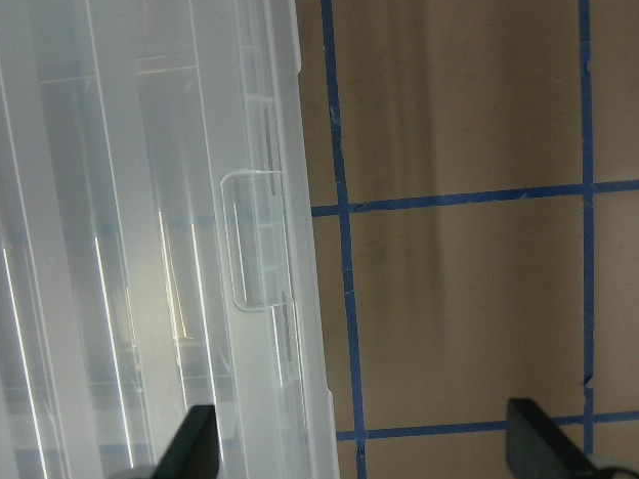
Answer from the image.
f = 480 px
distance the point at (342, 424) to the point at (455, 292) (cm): 18.2
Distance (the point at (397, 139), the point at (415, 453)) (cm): 32.7
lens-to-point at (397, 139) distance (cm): 45.7
